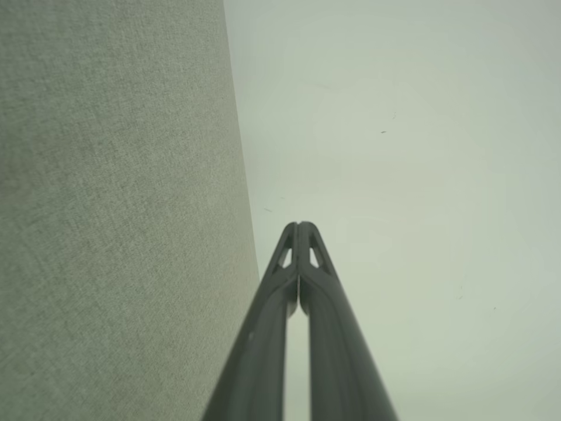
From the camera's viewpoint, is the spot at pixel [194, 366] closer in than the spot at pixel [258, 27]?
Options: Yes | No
Yes
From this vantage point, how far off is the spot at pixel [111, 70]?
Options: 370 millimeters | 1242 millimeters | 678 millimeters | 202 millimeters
202 millimeters
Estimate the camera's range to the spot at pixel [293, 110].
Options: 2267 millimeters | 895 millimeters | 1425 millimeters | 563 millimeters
563 millimeters
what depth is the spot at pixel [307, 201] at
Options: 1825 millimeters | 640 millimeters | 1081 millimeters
640 millimeters
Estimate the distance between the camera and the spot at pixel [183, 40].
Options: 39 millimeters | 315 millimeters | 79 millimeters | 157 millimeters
315 millimeters
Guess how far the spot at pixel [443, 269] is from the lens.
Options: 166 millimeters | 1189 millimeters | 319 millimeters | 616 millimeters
616 millimeters
